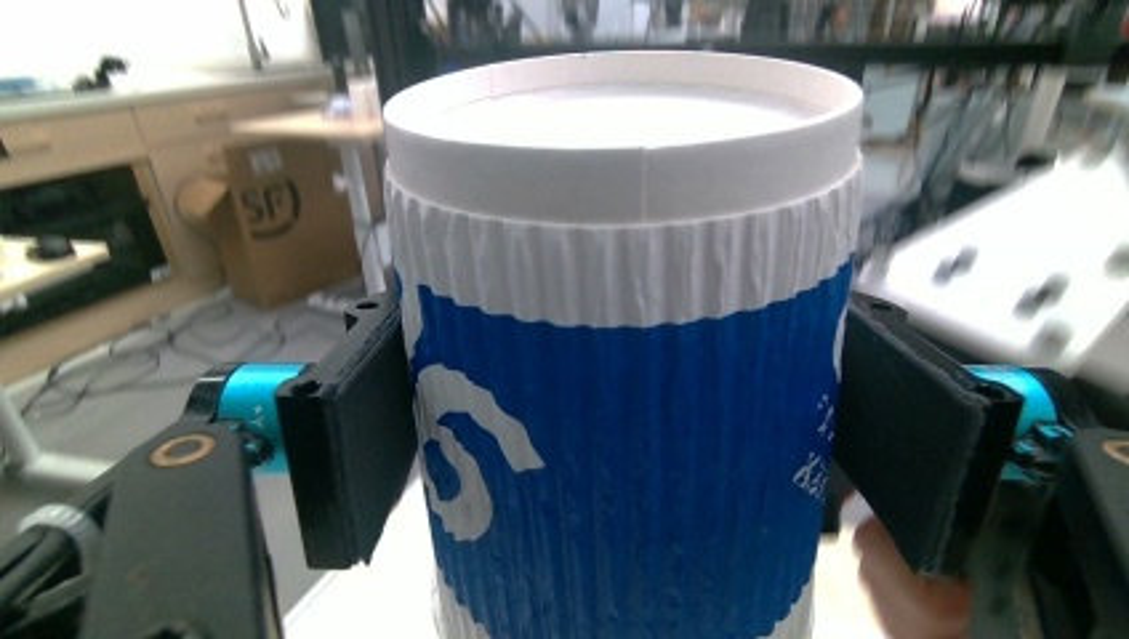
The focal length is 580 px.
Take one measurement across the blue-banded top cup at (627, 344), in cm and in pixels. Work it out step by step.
True size ≈ 5.8 cm
Endpoints: (406, 344), (840, 344)
Size in the image = 840 - 406 = 434 px
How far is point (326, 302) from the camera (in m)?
2.332
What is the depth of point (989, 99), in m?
2.387
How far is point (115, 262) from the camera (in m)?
2.120
